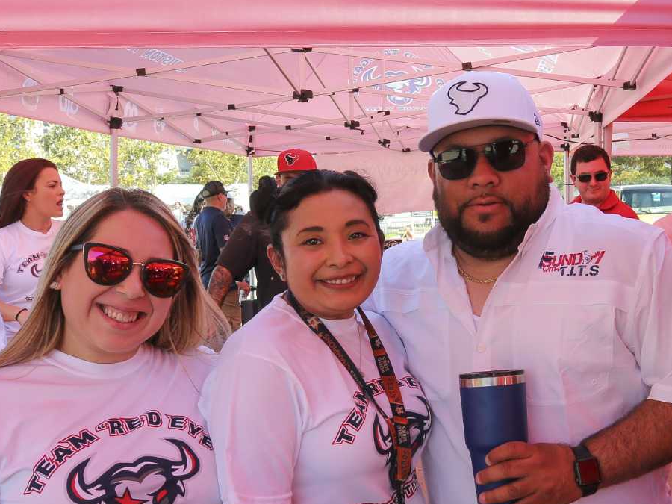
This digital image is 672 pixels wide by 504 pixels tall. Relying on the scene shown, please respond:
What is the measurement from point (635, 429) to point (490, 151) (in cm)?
77

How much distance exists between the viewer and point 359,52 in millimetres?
6558

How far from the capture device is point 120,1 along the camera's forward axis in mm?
3571

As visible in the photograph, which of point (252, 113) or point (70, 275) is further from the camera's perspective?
point (252, 113)

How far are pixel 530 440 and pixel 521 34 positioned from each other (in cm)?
193

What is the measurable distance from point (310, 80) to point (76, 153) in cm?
2822

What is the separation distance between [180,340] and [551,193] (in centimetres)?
103

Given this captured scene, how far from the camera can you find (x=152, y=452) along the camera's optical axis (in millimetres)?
1771

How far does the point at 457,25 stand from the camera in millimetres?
3441

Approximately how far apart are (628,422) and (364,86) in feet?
21.1

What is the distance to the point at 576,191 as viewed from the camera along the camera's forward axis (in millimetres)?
7745

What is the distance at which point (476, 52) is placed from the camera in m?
7.21

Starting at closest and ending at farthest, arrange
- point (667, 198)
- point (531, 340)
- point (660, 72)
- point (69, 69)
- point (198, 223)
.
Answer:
point (531, 340) < point (660, 72) < point (69, 69) < point (198, 223) < point (667, 198)

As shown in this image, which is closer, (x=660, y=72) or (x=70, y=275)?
(x=70, y=275)

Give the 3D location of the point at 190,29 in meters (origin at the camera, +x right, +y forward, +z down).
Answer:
(-0.57, 3.55, -0.87)

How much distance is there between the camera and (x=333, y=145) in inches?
513

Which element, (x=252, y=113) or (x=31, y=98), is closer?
(x=31, y=98)

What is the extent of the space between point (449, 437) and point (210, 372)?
603 millimetres

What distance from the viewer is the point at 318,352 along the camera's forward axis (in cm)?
189

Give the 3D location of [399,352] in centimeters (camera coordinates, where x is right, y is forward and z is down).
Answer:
(16, 212, 25)

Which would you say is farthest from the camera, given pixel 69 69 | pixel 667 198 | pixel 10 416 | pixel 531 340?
pixel 667 198

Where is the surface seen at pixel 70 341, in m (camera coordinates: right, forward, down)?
(-0.57, 1.88, 0.20)

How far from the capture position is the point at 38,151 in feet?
115
